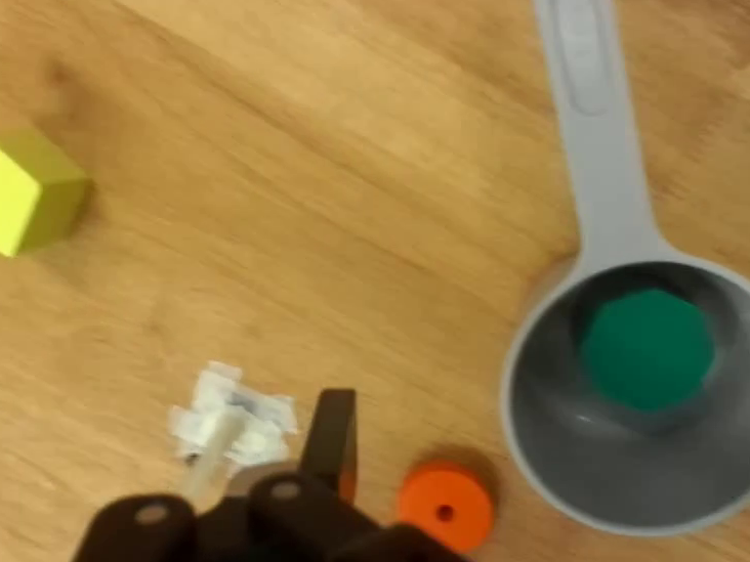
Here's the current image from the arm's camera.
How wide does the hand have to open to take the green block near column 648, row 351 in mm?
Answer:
approx. 42 millimeters
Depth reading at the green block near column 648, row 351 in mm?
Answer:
approx. 235 millimeters
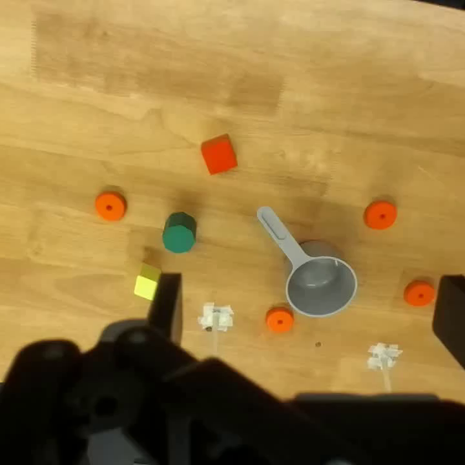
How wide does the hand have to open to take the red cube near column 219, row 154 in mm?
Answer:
approx. 36 millimeters
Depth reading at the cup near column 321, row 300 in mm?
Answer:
approx. 619 millimeters
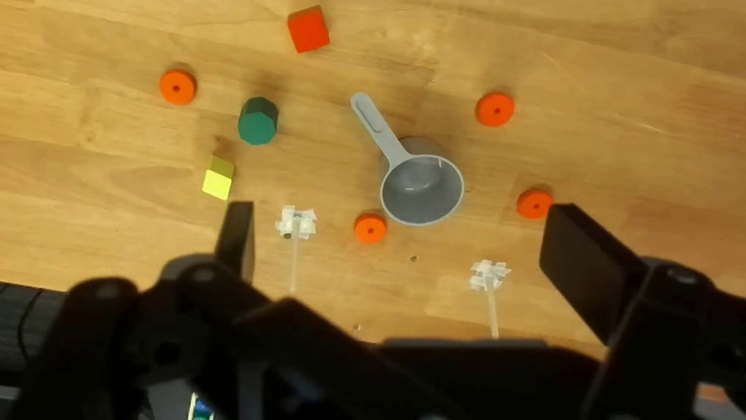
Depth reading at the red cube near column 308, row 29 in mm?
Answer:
approx. 504 millimeters
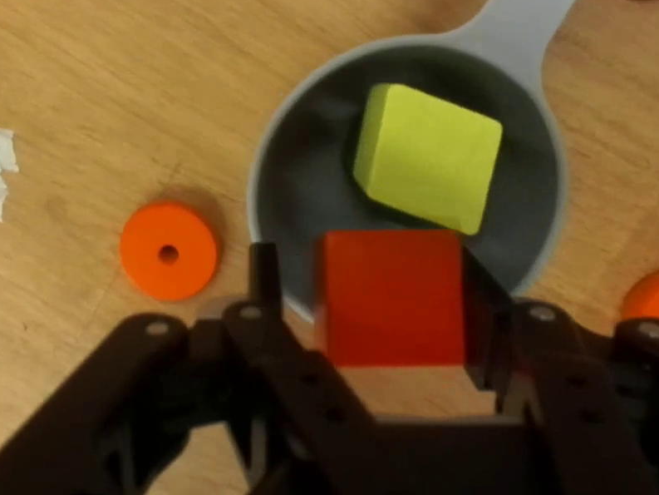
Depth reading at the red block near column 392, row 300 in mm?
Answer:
approx. 152 millimeters
